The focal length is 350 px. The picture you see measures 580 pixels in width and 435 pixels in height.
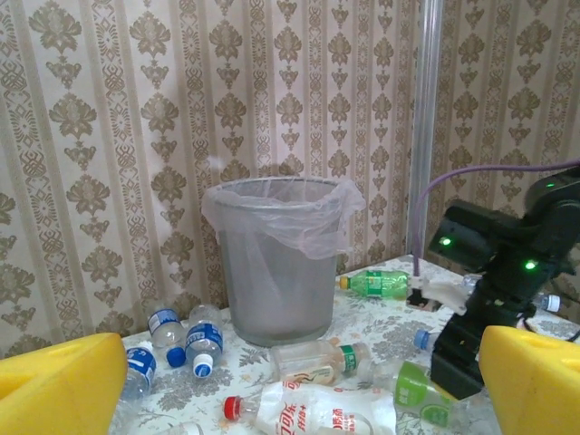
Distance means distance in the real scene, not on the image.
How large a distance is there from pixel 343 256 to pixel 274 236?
0.464 metres

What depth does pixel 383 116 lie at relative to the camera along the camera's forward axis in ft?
3.099

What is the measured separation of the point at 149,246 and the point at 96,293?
0.129 meters

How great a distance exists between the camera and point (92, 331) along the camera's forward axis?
2.230ft

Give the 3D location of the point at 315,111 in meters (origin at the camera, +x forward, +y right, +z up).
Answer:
(0.831, 0.054, 0.252)

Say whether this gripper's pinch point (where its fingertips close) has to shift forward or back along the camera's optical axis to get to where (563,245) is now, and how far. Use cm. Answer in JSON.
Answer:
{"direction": "forward", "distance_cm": 23.9}

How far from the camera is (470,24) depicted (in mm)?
852

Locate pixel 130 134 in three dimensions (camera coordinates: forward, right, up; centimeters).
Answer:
(63.8, -29.5, 15.2)

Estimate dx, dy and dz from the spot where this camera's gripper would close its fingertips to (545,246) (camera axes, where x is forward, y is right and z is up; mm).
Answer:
(247, 244, 7)

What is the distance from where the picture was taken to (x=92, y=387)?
8.1cm

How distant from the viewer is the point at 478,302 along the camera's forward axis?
0.398 meters

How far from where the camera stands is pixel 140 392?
0.536 meters

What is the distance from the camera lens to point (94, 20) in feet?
1.878

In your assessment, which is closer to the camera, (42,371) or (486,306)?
(42,371)

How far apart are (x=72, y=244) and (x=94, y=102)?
25.3cm

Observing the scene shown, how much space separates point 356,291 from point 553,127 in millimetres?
549

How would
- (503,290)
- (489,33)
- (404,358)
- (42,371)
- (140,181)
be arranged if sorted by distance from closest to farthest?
(42,371), (503,290), (404,358), (140,181), (489,33)

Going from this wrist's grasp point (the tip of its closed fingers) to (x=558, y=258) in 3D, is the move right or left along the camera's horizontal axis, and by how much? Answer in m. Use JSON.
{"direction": "right", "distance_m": 0.261}

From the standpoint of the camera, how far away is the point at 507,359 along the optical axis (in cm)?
8.1

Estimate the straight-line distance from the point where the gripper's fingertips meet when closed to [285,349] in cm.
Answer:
51.1

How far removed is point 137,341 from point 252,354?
0.237m

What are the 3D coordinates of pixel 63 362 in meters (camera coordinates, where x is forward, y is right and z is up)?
(0.075, -0.049, -0.031)

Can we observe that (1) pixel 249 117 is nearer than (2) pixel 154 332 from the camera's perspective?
No

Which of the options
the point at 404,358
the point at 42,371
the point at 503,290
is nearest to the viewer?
the point at 42,371

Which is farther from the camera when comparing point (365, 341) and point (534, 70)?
point (534, 70)

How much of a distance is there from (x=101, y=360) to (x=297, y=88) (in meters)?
0.782

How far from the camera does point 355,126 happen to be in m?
0.903
